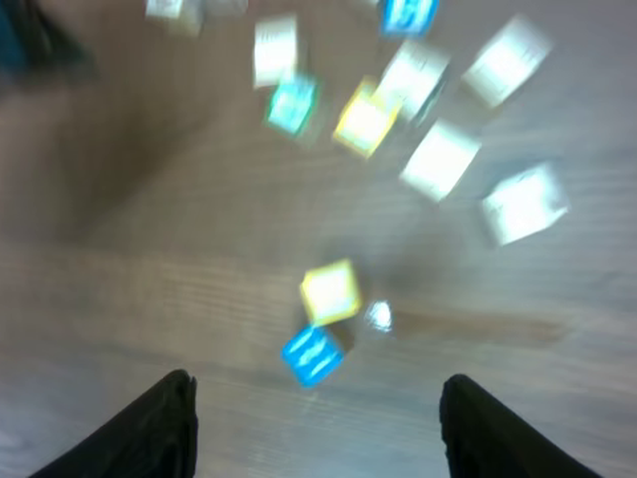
The image puts the point at (571,251) at a depth of 26.4 cm.
The point at (187,331) is at a depth of 33.3 cm.
The range from the camera to the point at (520,97) is 27.6 cm.
